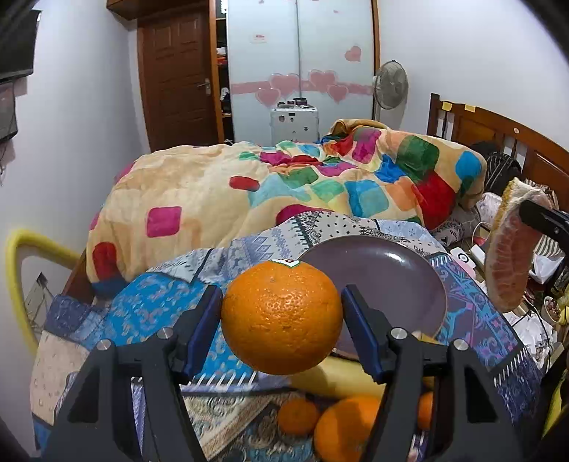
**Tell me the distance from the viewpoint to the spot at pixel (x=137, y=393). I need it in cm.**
14.9

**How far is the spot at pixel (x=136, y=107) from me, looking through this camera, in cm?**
188.8

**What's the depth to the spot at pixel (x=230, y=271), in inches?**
16.1

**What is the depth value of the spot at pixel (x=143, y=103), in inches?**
74.7

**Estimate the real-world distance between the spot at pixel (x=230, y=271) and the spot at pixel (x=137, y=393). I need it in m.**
0.280

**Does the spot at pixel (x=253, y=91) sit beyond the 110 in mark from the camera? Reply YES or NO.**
NO

